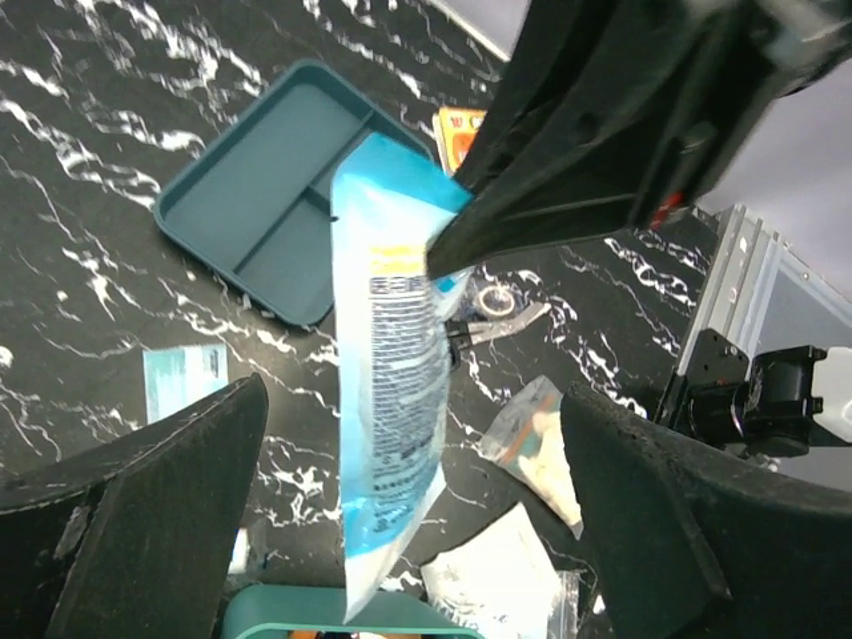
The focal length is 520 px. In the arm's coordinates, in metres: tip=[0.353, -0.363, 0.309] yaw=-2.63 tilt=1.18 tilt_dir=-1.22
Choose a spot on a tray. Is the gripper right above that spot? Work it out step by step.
Tray: at (246, 207)
Where the gripper would land: (381, 401)
Error right in the picture ≈ -0.044 m
Error up in the picture ≈ 0.196 m
Picture right, in the arm's axes = (cos(yaw), sin(yaw)) = (cos(-2.63), sin(-2.63)) = (-0.872, -0.490)
Picture up, in the arm's axes = (-sin(yaw), cos(yaw)) = (0.490, -0.872)
Move = error right × picture right + error up × picture up = -0.044 × (-0.872, -0.490) + 0.196 × (0.490, -0.872) = (0.134, -0.149) m
Target = tip + move = (0.353, -0.363) + (0.134, -0.149) = (0.487, -0.512) m
Length of the move = √(0.134² + (-0.149)²) = 0.200 m
Lined up (within 0.02 m)? 0.200 ≥ 0.02, so no
